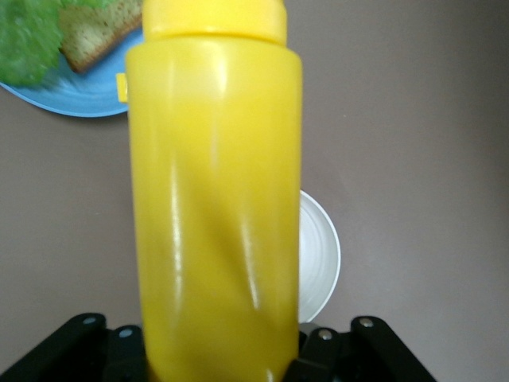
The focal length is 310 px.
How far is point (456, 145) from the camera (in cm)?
35.1
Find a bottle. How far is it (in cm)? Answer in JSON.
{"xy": [215, 198], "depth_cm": 7.4}
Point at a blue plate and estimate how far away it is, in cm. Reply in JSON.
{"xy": [84, 103], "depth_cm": 27.4}
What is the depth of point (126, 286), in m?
0.344
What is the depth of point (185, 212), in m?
0.075
